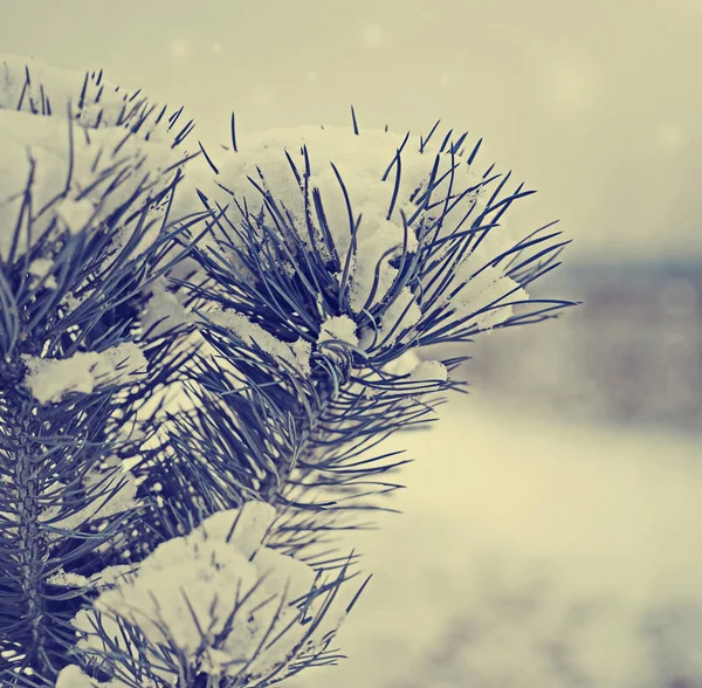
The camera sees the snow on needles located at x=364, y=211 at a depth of 35.0 cm.
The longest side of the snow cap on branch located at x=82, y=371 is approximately 4.1 cm.
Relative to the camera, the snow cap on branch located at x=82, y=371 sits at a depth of 32.5 cm.
